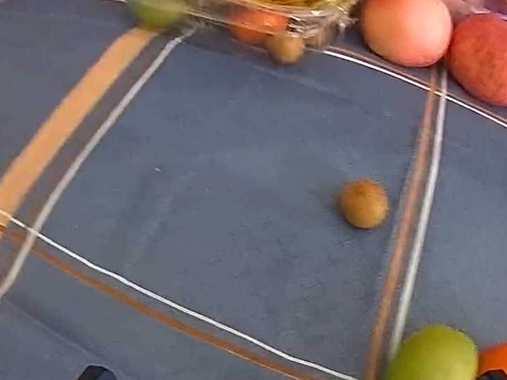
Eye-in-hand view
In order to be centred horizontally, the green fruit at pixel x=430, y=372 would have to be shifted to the left.
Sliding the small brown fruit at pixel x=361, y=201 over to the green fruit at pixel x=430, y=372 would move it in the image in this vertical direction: down.
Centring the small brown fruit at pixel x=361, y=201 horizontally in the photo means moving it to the left.
